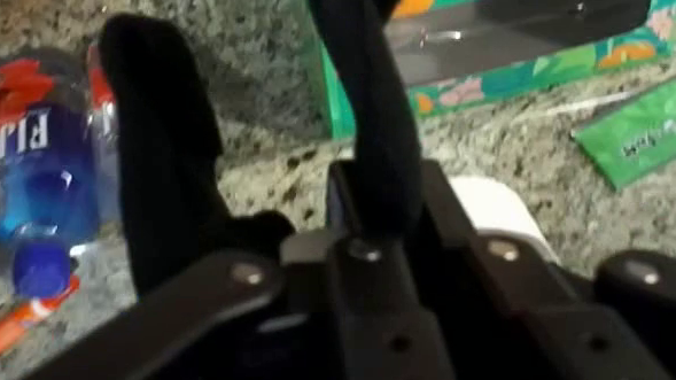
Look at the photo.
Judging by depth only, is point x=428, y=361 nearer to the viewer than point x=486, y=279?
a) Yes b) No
a) Yes
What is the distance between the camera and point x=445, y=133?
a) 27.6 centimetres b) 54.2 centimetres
b) 54.2 centimetres
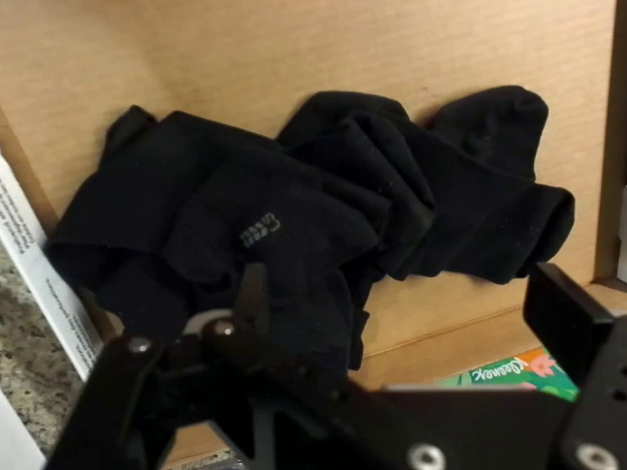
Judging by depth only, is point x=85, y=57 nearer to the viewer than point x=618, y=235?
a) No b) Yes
b) Yes
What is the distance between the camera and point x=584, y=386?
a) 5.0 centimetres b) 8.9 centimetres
b) 8.9 centimetres
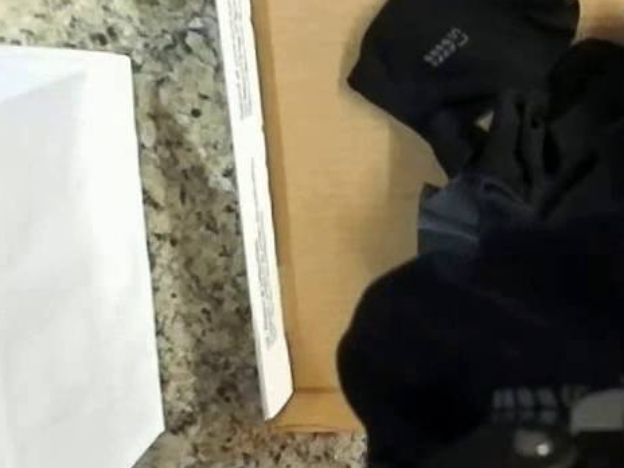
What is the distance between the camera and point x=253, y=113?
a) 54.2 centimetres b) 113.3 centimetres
a) 54.2 centimetres
